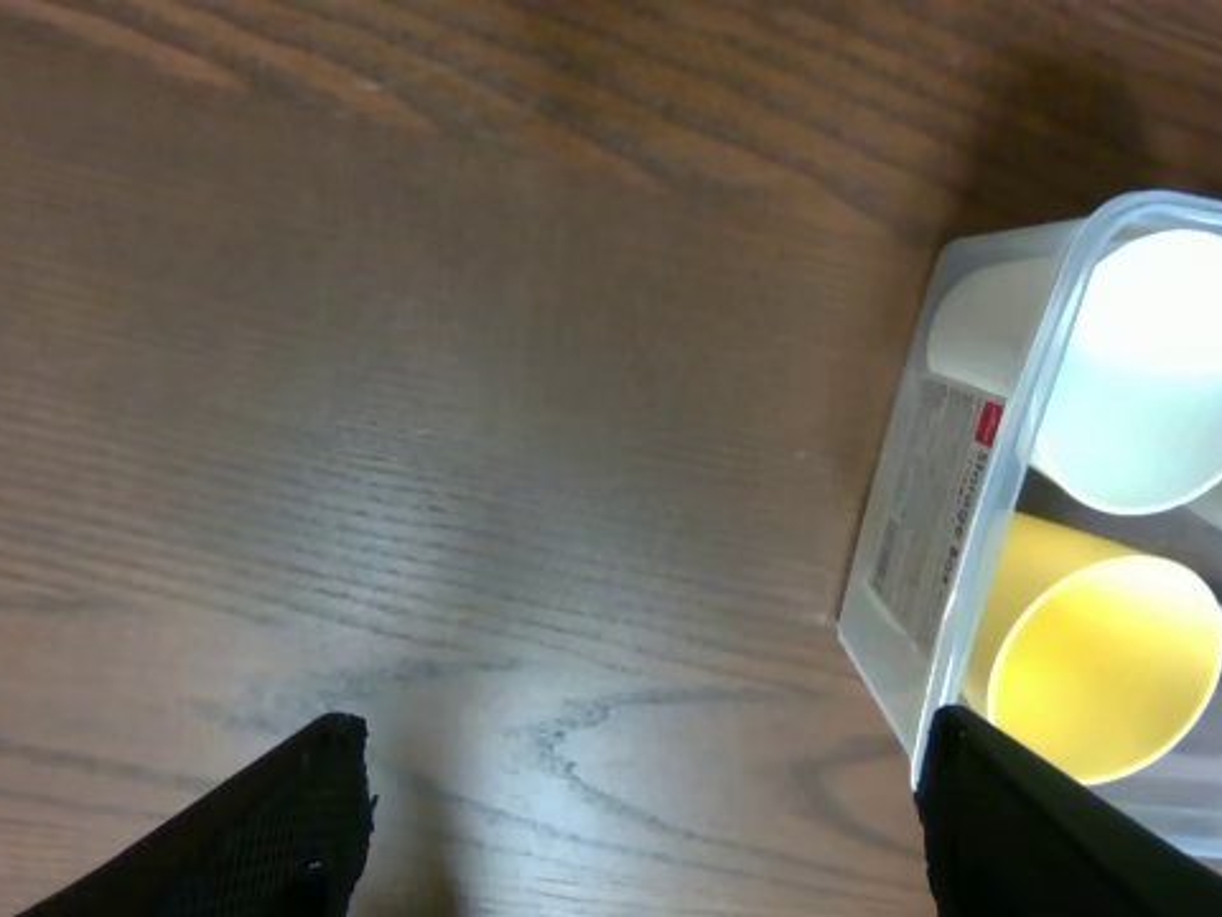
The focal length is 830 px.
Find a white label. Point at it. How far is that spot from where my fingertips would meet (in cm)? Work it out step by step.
Where the fingertips would meet: pixel (618, 753), depth ≈ 9.5 cm
White label: pixel (953, 431), depth ≈ 25.4 cm
Ahead = object depth − fingertip depth = 25.4 − 9.5 = 15.9 cm
Right of the fingertips ≈ 10.2 cm
Down from the fingertips ≈ -4.3 cm
Straight-line distance = √(ahead² + right² + down²) = √(15.9² + 10.2² + (-4.3)²) = 19.4 cm
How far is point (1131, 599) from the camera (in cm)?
25.3
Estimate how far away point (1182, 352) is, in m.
0.23
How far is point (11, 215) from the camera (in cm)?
25.7
